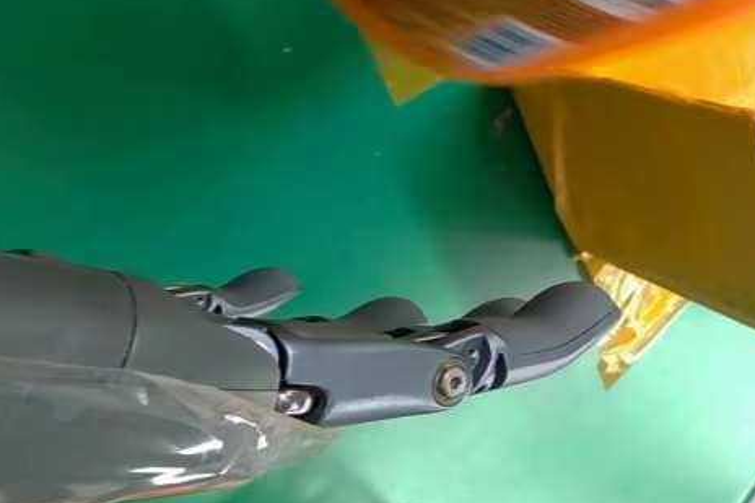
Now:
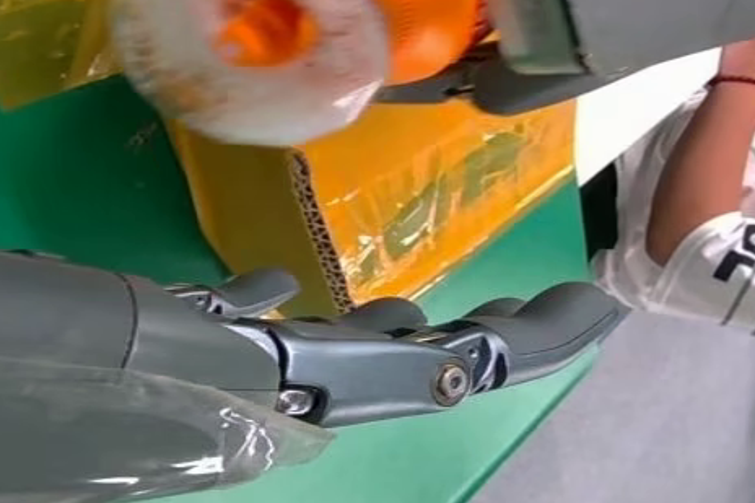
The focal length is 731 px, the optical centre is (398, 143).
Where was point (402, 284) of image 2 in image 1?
hidden
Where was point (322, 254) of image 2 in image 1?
out of view
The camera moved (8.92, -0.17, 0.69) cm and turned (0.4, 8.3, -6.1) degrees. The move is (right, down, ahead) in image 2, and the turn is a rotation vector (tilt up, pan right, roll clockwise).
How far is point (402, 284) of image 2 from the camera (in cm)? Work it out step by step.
Same point in image 1: hidden, so can't triangulate
Depth by eye ≈ 36.1 cm
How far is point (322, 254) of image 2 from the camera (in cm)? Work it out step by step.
Same point in image 1: out of view, so can't triangulate
Depth by eye ≈ 20.0 cm
